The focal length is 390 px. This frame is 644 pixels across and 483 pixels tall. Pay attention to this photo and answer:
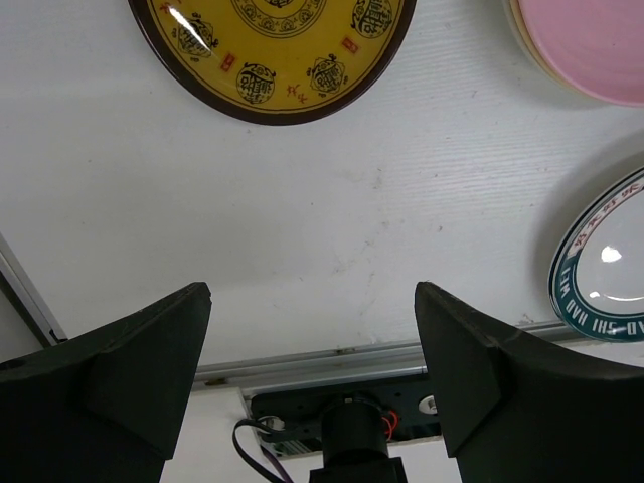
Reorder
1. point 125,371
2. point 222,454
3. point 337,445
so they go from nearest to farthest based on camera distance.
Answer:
1. point 125,371
2. point 337,445
3. point 222,454

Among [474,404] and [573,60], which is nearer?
[474,404]

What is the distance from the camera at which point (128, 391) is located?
89mm

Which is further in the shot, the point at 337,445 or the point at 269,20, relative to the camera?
the point at 337,445

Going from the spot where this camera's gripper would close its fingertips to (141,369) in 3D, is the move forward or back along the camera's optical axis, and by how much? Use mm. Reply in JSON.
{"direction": "back", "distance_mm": 54}

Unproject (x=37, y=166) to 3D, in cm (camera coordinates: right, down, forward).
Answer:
(-19.5, -5.5, 26.4)

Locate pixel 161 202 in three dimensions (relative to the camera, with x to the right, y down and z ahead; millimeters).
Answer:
(-117, -32, 282)

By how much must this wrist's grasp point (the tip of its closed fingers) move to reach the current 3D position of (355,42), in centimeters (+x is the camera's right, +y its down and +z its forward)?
(2.3, -13.3, 7.4)

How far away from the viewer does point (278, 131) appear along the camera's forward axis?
260 mm

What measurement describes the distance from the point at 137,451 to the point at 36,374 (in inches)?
1.57

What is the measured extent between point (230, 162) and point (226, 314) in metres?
0.137

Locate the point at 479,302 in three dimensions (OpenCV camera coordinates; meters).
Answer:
(0.136, 0.049, 0.346)

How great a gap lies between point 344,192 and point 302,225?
0.134 ft

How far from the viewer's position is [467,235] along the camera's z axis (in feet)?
1.016

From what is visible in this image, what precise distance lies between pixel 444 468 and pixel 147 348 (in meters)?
0.498

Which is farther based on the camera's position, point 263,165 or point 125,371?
point 263,165

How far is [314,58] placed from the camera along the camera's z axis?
0.229 metres

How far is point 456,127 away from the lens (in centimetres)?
26.4

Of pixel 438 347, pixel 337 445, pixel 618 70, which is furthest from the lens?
pixel 337 445

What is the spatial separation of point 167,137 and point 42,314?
20.6 cm

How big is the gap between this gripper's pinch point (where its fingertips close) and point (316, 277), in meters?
0.174

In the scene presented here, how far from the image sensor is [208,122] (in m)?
0.254

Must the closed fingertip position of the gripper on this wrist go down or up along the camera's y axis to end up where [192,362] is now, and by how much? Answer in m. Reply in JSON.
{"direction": "down", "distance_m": 0.022}

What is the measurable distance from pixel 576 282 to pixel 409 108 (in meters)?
0.212

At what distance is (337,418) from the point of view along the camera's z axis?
1.221 ft

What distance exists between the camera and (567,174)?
28.6 centimetres

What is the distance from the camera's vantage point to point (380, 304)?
34.2 cm
